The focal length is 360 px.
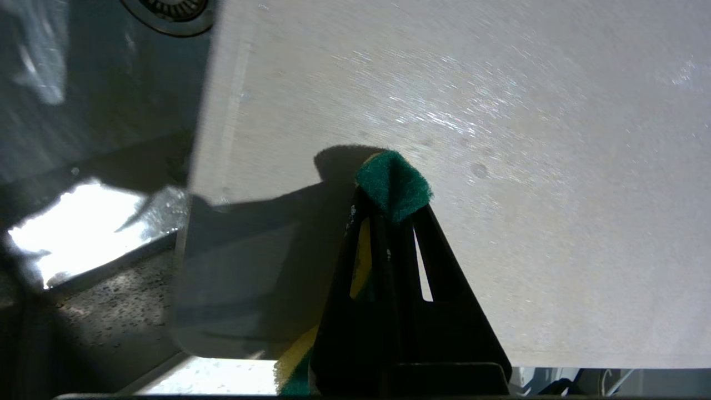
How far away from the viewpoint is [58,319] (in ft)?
1.06
